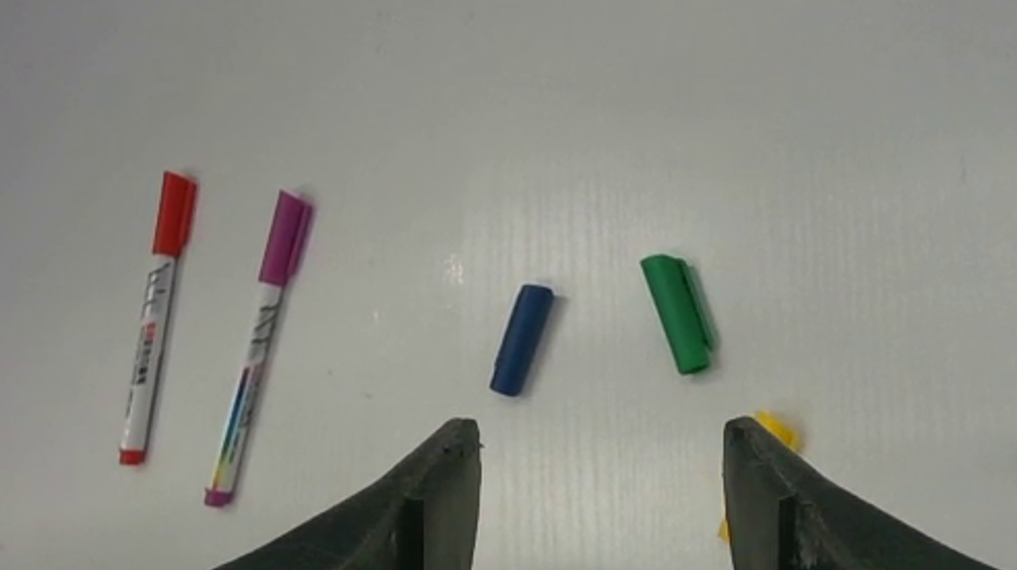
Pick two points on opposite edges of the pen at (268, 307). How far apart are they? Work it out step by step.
Physical size ≈ 13.8 cm
Edges: (218, 505), (297, 197)
Apparent size = √((297 - 218)² + (505 - 197)²) = 318 px
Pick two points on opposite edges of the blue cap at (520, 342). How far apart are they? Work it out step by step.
Physical size ≈ 4.1 cm
Edges: (503, 392), (540, 285)
Apparent size = √((540 - 503)² + (392 - 285)²) = 113 px
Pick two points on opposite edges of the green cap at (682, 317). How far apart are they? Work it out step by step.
Physical size ≈ 4.1 cm
Edges: (662, 254), (700, 370)
Apparent size = √((700 - 662)² + (370 - 254)²) = 122 px
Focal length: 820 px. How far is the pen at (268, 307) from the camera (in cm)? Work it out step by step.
Depth = focal length · physical size / apparent size = 820 · 13.8 / 318 = 35.6 cm
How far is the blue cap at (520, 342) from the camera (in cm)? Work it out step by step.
Depth = focal length · physical size / apparent size = 820 · 4.1 / 113 = 29.8 cm
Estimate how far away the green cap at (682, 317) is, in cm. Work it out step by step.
Depth = focal length · physical size / apparent size = 820 · 4.1 / 122 = 27.6 cm
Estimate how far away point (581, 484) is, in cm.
28.4
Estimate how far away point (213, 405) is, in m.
0.367
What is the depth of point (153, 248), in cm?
38.6
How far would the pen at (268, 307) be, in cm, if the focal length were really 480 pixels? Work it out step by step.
Depth = focal length · physical size / apparent size = 480 · 13.8 / 318 = 20.8 cm
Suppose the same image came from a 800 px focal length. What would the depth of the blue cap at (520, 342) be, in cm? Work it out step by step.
Depth = focal length · physical size / apparent size = 800 · 4.1 / 113 = 29.0 cm
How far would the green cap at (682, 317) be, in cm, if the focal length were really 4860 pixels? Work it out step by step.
Depth = focal length · physical size / apparent size = 4860 · 4.1 / 122 = 163.3 cm
